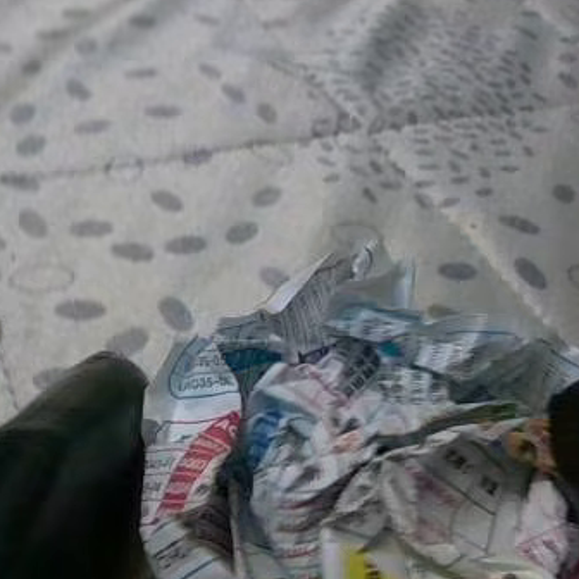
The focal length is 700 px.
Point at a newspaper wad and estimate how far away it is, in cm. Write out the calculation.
Position in the image: (357, 543)
Edges: (147, 550), (561, 497)
Apparent size = √((561 − 147)² + (550 − 497)²) = 417 px
True size ≈ 5.5 cm
Distance from the camera = focal length × true size ÷ apparent size = 700 × 5.5 ÷ 417 = 9.2 cm
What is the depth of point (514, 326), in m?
0.130
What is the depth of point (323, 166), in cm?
15.8
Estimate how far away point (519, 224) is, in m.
0.152
